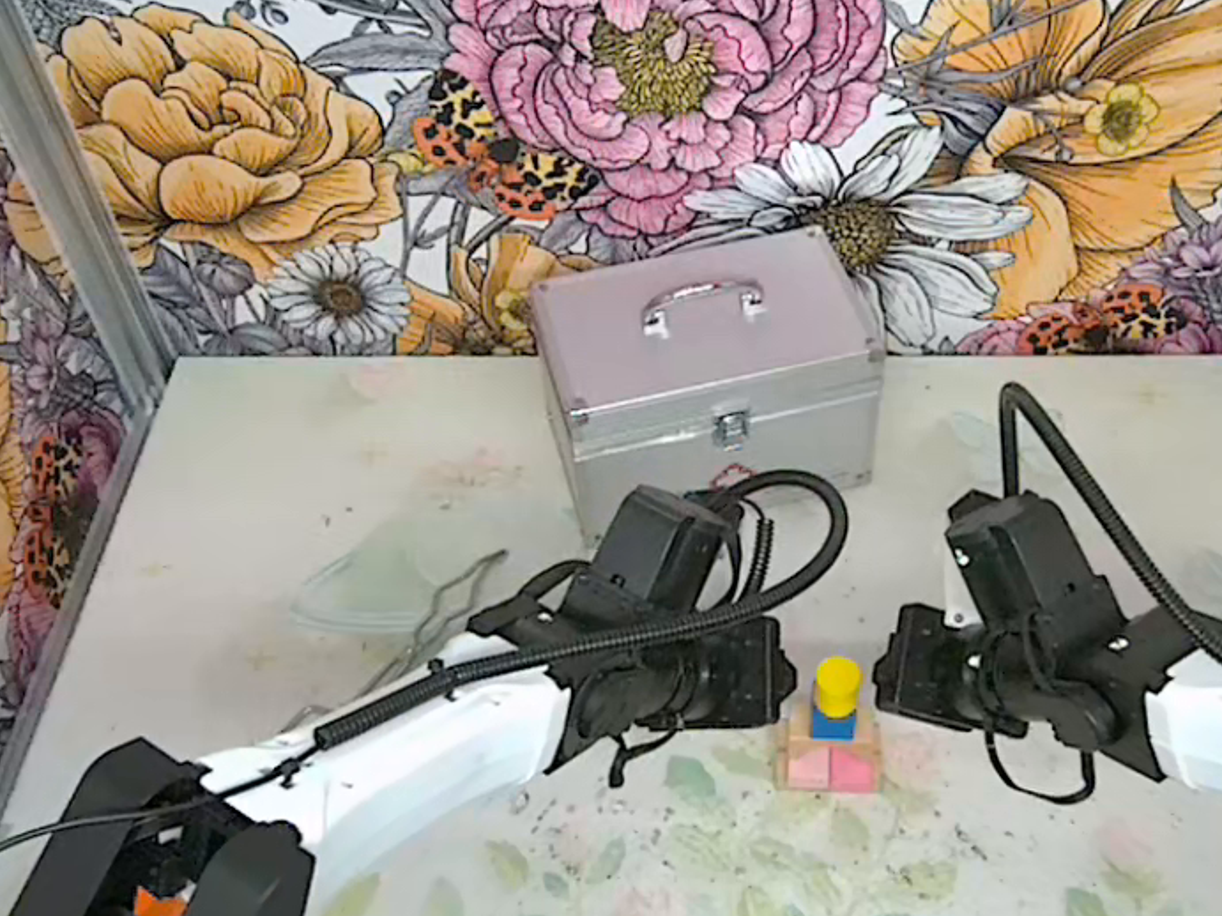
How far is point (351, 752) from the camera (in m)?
0.533
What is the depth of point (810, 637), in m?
1.076
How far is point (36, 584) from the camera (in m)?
1.066
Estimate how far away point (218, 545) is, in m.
1.098
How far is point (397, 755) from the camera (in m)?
0.559
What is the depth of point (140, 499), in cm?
113.0
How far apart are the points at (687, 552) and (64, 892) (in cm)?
33.8
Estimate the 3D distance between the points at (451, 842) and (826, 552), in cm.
40.0
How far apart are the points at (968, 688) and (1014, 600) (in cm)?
8.4
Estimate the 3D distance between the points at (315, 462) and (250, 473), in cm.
5.4
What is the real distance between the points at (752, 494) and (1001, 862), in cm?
33.9
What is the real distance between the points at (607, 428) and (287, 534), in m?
0.312
